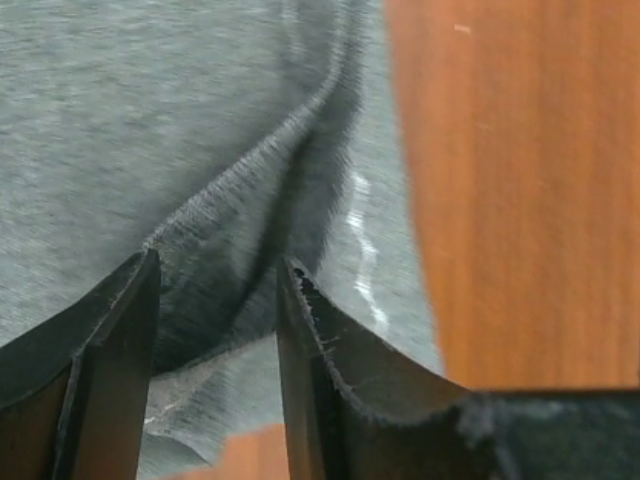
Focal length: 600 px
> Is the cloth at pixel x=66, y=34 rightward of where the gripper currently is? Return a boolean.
False
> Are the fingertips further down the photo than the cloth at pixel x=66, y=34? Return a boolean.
True
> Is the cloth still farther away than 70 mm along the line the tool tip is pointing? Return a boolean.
False
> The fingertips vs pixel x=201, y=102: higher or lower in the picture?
Lower
